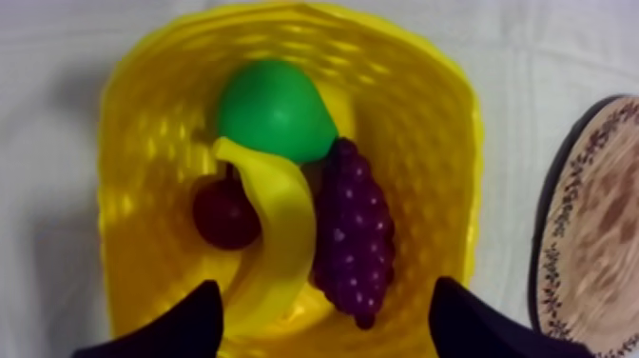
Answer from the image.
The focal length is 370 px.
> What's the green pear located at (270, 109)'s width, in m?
approx. 0.077 meters
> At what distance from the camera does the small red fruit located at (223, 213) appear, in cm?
approx. 23.4 centimeters
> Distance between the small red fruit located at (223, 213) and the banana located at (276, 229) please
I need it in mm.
approx. 37 millimeters
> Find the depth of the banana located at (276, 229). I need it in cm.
approx. 22.8 centimeters
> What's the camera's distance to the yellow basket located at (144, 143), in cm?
approx. 19.7 centimeters
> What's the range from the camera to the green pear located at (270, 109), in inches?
approx. 8.3 inches
